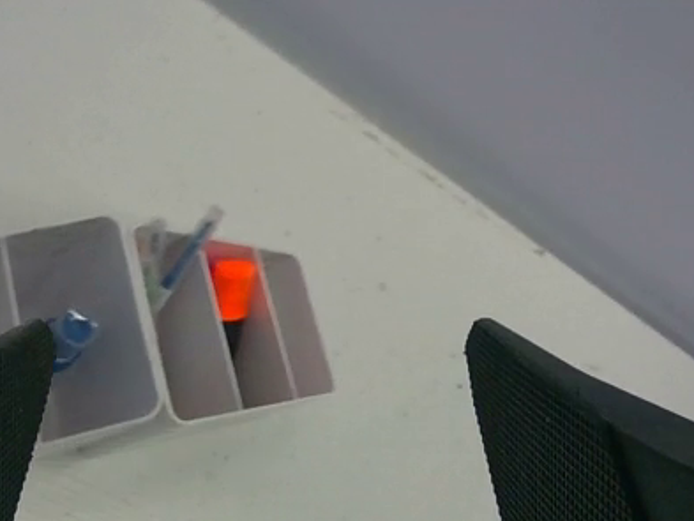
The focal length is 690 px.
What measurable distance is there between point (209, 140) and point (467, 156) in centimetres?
29.3

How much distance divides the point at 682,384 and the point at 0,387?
0.846 meters

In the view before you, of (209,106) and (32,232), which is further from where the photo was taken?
(209,106)

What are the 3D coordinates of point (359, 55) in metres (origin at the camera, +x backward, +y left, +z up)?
(-0.644, -0.011, 0.191)

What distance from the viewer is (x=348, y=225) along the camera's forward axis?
593 millimetres

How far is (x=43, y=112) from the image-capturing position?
0.453 metres

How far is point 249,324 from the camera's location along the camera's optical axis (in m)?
0.404

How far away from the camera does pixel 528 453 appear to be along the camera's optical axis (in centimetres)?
11.7

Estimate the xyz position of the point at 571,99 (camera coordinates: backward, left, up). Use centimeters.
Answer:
(-63.8, -20.2, 14.6)

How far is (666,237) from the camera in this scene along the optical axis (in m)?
0.757

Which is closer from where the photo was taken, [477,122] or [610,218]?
[477,122]

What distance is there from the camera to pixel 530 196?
747mm

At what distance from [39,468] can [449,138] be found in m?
0.492

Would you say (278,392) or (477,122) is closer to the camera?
(278,392)

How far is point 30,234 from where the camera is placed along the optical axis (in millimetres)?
300

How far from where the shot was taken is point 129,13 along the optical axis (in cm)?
53.1

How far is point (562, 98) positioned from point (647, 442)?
23.57 inches

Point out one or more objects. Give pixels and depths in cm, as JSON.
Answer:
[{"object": "trays", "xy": [110, 336], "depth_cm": 31.3}]
